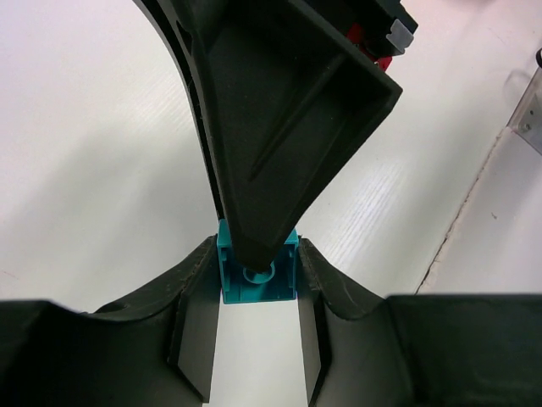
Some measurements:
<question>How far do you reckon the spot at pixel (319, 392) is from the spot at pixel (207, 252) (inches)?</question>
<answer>About 2.4 in.</answer>
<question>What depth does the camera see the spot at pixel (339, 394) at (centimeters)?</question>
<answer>About 6.7 cm.</answer>
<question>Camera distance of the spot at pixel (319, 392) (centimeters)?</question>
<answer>About 7.9 cm.</answer>
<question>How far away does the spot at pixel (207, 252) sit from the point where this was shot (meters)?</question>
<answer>About 0.122 m.</answer>
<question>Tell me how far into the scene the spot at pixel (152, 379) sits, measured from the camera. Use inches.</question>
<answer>About 2.5 in.</answer>
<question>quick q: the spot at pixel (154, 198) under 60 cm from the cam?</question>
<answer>Yes.</answer>
